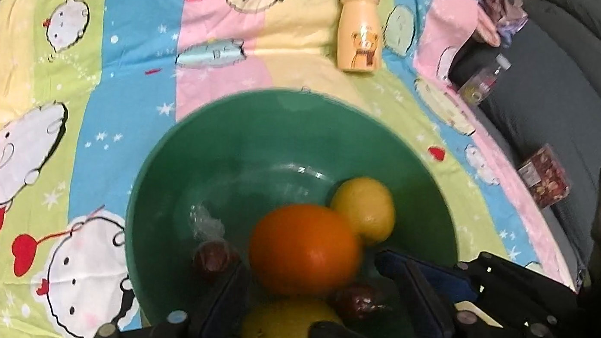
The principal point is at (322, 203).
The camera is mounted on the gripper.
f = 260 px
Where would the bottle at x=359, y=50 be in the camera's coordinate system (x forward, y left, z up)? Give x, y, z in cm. 33.9, -4.8, 21.2
